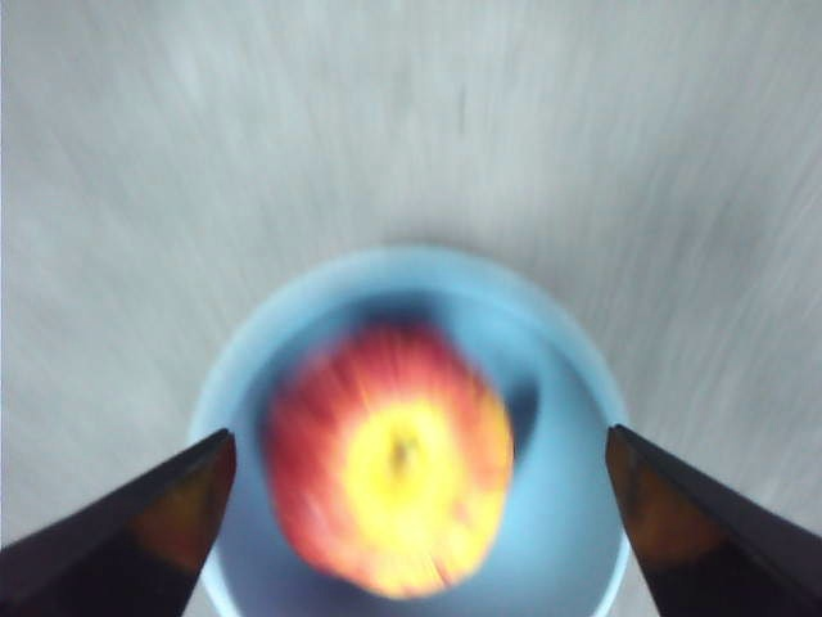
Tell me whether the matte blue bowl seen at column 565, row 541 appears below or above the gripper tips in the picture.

below

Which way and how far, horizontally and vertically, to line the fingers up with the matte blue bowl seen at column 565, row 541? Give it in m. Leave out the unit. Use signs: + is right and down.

(0.044, 0.061)

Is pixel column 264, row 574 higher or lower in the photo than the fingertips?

lower

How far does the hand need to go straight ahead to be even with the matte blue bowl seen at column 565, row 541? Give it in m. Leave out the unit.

0.038

